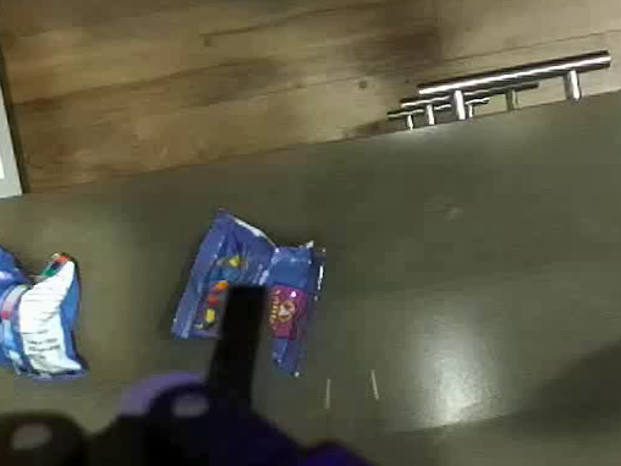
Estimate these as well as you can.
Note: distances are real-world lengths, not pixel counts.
> Between the spot at (515,219) and the spot at (466,422), how far is it?
11.1 cm
> distance camera the countertop at pixel (543,207)
46.1 cm
> Checking: how far is the spot at (91,289) from my camera right now?
48.2 cm
